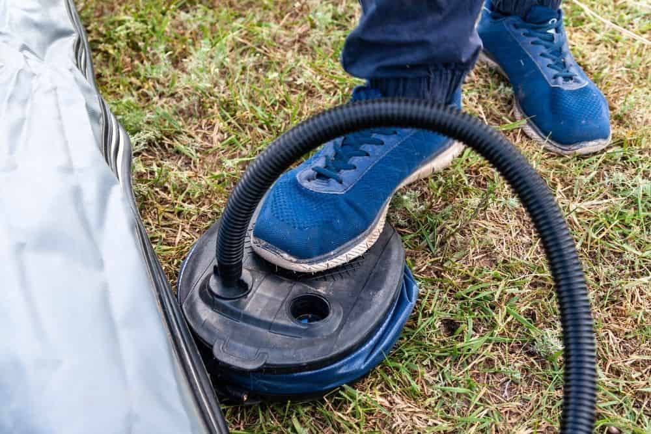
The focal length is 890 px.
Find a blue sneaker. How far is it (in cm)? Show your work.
Location: (345, 194)
Edge pixels: (259, 254), (460, 100)
Apparent size = sqrt((460 - 259)^2 + (254 - 100)^2) = 253 px
True size: about 25.1 cm
Distance = focal length * true size / apparent size = 890 * 25.1 / 253 = 88.3 cm
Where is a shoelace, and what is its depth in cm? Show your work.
Location: (350, 152)
Edge pixels: (318, 176), (389, 128)
Apparent size = sqrt((389 - 318)^2 + (176 - 128)^2) = 86 px
True size: about 8.7 cm
Distance = focal length * true size / apparent size = 890 * 8.7 / 86 = 90.0 cm
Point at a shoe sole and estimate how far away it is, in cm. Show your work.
Location: (364, 237)
Edge pixels: (286, 269), (462, 149)
Apparent size = sqrt((462 - 286)^2 + (269 - 149)^2) = 213 px
True size: about 20.8 cm
Distance = focal length * true size / apparent size = 890 * 20.8 / 213 = 86.9 cm
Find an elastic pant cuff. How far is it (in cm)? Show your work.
Location: (423, 84)
Edge pixels: (371, 86), (462, 82)
Apparent size = sqrt((462 - 371)^2 + (86 - 82)^2) = 91 px
True size: about 8.6 cm
Distance = focal length * true size / apparent size = 890 * 8.6 / 91 = 84.1 cm
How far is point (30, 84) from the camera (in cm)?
83.4
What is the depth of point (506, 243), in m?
0.971
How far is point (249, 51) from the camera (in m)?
1.179
